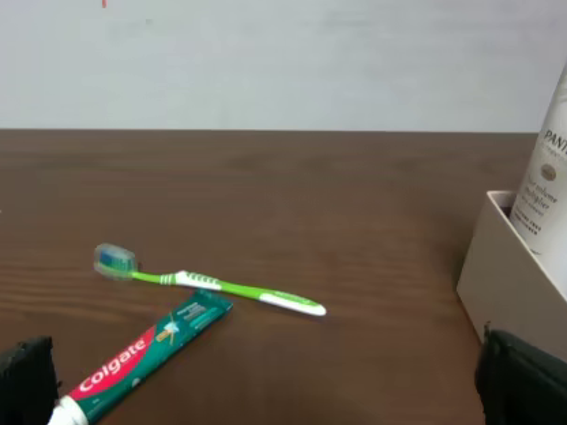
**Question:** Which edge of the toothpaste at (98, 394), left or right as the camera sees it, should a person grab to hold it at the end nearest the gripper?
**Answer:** right

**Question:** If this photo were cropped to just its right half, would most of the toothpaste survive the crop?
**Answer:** no

